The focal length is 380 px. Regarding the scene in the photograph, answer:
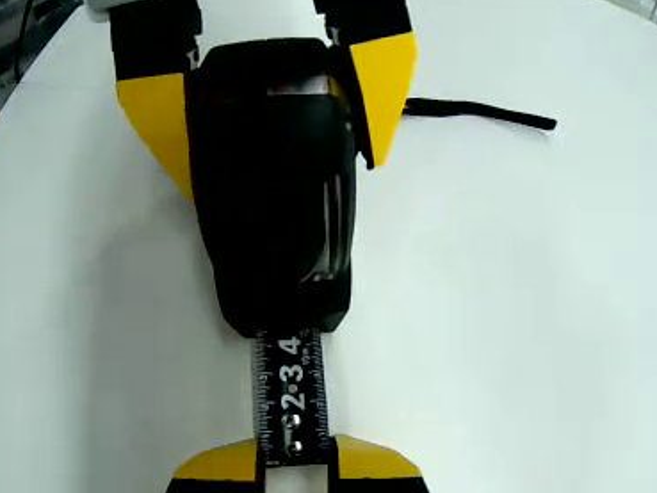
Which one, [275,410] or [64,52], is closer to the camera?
[275,410]

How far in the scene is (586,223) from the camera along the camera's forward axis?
169 millimetres

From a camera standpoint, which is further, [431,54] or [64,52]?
[64,52]

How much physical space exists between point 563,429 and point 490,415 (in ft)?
0.122

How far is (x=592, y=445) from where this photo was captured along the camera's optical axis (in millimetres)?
114

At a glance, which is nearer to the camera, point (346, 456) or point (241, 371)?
point (346, 456)

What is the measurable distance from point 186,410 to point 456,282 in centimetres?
12.1

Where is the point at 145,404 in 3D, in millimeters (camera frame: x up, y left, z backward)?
(-62, 71, -125)

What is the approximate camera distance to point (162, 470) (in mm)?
112

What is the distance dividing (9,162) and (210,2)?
0.770 feet

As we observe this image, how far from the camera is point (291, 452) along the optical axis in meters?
0.108

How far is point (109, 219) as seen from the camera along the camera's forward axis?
16.8 centimetres

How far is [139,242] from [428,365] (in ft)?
0.454

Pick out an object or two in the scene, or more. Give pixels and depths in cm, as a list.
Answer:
- tape measure (275, 189): 9.3 cm

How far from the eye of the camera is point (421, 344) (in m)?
0.139

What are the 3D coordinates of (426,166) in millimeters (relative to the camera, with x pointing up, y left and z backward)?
(41, -50, -183)

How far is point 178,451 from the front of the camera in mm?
117

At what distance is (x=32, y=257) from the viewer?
0.157 meters
